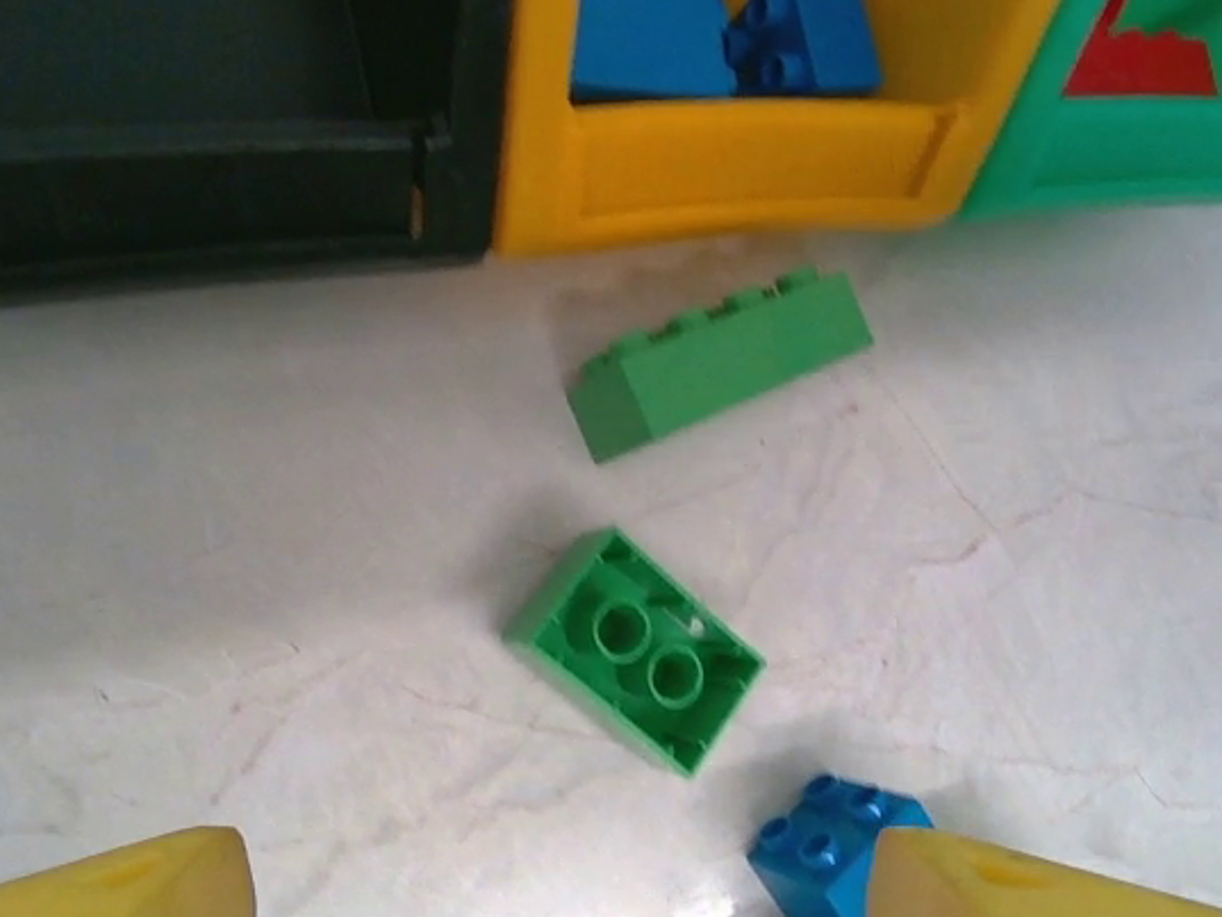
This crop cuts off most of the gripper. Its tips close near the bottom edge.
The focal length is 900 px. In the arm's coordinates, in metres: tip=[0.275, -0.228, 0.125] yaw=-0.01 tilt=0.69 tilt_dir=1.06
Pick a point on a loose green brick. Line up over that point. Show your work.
Loose green brick: at (636, 647)
Spot straight below the gripper: (373, 770)
Gap right in the picture ≈ 0.051 m
Gap up in the picture ≈ 0.027 m
Picture right, in the arm's axes = (cos(yaw), sin(yaw)) = (cos(-0.01), sin(-0.01)) = (1.000, -0.010)
Picture up, in the arm's axes = (-sin(yaw), cos(yaw)) = (0.010, 1.000)
Move = gap right × picture right + gap up × picture up = 0.051 × (1.000, -0.010) + 0.027 × (0.010, 1.000) = (0.051, 0.026) m
Target = tip + move = (0.275, -0.228) + (0.051, 0.026) = (0.326, -0.202) m
Length of the move = √(0.051² + 0.026²) = 0.057 m
Lined up before moving (within 0.02 m)? 0.057 ≥ 0.02, so no
